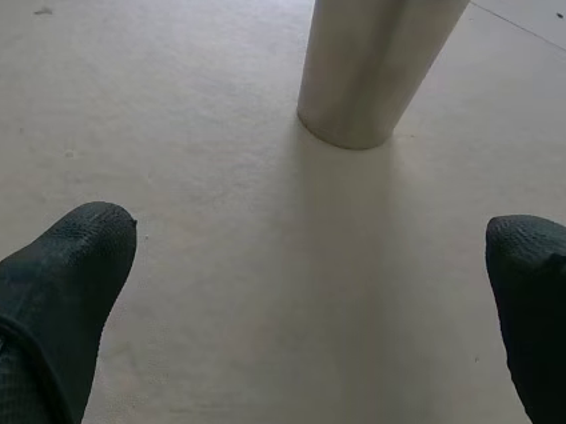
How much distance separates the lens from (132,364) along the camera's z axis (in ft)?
0.49

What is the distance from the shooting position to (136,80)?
228 mm

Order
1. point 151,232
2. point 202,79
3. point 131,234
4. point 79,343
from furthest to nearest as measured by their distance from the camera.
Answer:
point 202,79 → point 151,232 → point 131,234 → point 79,343

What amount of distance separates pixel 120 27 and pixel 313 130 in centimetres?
10.9

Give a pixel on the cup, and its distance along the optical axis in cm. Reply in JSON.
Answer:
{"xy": [391, 27], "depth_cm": 18.4}

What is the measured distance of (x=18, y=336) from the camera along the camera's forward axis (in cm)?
6.1

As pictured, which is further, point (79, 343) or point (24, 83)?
point (24, 83)

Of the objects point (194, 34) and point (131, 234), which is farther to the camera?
point (194, 34)

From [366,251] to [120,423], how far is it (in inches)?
3.94

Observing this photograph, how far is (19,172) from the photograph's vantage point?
184mm

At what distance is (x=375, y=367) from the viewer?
6.36 inches

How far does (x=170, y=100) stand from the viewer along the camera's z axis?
224 mm

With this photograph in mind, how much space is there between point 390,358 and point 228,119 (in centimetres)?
11.7

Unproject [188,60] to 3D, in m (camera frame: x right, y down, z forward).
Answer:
(-0.044, -0.071, 0.243)

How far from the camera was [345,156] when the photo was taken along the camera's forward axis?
223mm

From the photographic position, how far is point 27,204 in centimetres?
17.6

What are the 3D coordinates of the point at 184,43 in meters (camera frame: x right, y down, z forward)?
(-0.047, -0.082, 0.251)

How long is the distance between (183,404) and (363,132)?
130 millimetres
